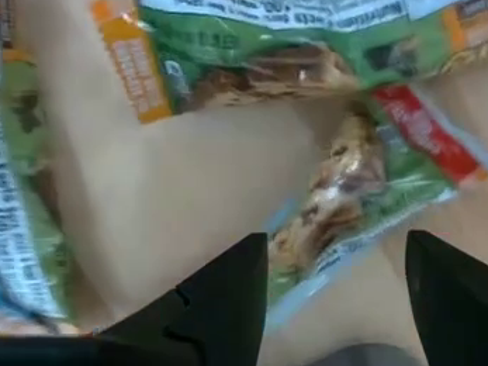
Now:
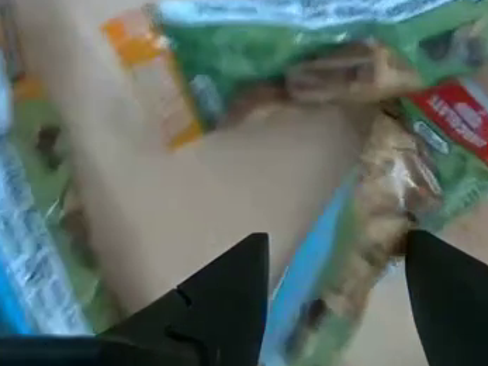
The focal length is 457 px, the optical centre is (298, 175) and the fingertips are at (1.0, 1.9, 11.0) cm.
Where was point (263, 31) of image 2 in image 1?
[230, 26]
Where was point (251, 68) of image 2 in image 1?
[216, 57]
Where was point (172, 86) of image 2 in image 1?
[146, 66]
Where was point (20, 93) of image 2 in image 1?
[7, 58]
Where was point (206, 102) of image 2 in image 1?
[175, 83]
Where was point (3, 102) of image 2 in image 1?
out of view
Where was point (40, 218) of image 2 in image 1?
[11, 175]
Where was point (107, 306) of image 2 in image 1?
[64, 263]
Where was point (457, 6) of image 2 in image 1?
[398, 23]
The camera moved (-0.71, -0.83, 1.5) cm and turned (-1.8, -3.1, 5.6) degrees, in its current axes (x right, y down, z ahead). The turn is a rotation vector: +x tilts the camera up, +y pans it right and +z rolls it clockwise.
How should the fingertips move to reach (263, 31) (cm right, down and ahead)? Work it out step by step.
Match in image 1: (230, 26)
Lens distortion: small
Corrected for the turn = (230, 26) rotated by (1.8, 3.1, -5.6) degrees = (240, 17)
Shift in x = 240 - 263 = -23 px
Pixels from centre = 240 - 298 = -58 px
Depth = (focal length · move right - pixels from centre · move ahead) / shift = (457 · (-0.71) - (-58) · 1.5) / (-23) = (-324.47 - (-87)) / (-23) = -237.47 / (-23) = 10.3 cm
Right of the camera = (x - centre x) · depth / focal length = (263 - 298) · 10.3 / 457 = -0.8 cm
Down from the camera = (y - centre y) · depth / focal length = (31 - 175) · 10.3 / 457 = -3.2 cm
Offset = (right, down, depth) - fingertips = (-0.8, -3.2, 10.3) - (1.0, 1.9, 11.0) = (-1.8, -5.1, -0.7) cm
Would the fingertips close on that exact spot? no
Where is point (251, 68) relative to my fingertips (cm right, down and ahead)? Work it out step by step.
Match in image 1: (216, 57)
Lens distortion: small
Corrected for the turn = (216, 57) rotated by (1.8, 3.1, -5.6) degrees = (229, 50)
Shift in x = 229 - 251 = -22 px
Pixels from centre = 229 - 298 = -69 px
Depth = (focal length · move right - pixels from centre · move ahead) / shift = (457 · (-0.71) - (-69) · 1.5) / (-22) = (-324.47 - (-103.5)) / (-22) = -220.97 / (-22) = 10.0 cm
Right of the camera = (x - centre x) · depth / focal length = (251 - 298) · 10.0 / 457 = -1.0 cm
Down from the camera = (y - centre y) · depth / focal length = (68 - 175) · 10.0 / 457 = -2.3 cm
Offset = (right, down, depth) - fingertips = (-1.0, -2.3, 10.0) - (1.0, 1.9, 11.0) = (-2.0, -4.2, -1.0) cm
Would the fingertips close on that exact spot? no
